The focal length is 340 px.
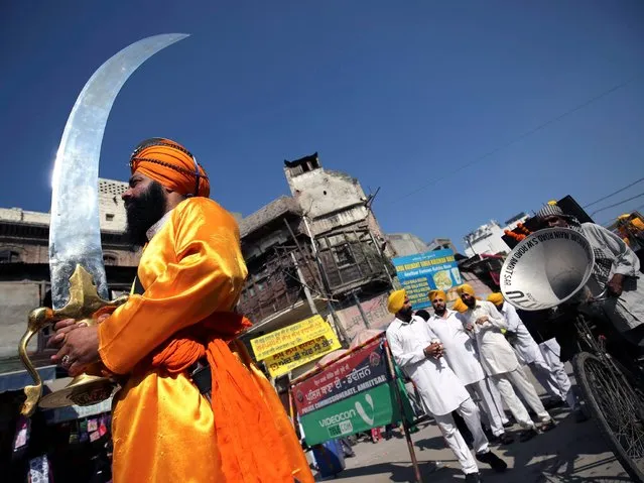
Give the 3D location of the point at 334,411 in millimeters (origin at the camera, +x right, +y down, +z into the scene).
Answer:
(183, 2571, 5129)

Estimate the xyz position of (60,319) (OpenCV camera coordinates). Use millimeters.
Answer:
(-951, 283, 1238)

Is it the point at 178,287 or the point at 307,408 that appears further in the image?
the point at 307,408

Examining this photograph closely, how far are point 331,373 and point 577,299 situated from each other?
3.44 m

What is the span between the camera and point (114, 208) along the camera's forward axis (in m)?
27.1

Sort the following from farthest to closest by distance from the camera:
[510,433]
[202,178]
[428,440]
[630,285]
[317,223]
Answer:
1. [317,223]
2. [428,440]
3. [510,433]
4. [630,285]
5. [202,178]

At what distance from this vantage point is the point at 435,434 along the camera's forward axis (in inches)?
244

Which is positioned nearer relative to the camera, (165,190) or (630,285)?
(165,190)

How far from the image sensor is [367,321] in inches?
679

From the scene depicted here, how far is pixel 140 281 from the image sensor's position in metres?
1.43

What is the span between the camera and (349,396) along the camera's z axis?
496cm

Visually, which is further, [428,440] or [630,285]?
[428,440]

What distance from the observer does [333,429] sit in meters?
5.10

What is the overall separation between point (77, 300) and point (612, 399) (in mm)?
3610

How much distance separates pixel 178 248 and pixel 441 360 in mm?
3708

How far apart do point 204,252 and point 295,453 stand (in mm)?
899

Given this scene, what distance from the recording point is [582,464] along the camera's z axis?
2906 mm

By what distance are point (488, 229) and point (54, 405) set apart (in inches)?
1787

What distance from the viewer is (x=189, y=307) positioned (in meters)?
1.16

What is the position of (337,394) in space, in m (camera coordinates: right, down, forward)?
(0.23, 2.31, 5.11)

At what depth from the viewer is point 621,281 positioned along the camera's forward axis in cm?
286

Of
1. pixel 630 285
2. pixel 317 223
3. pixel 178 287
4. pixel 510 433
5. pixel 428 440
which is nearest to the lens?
pixel 178 287

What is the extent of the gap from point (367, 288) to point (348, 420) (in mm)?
13309
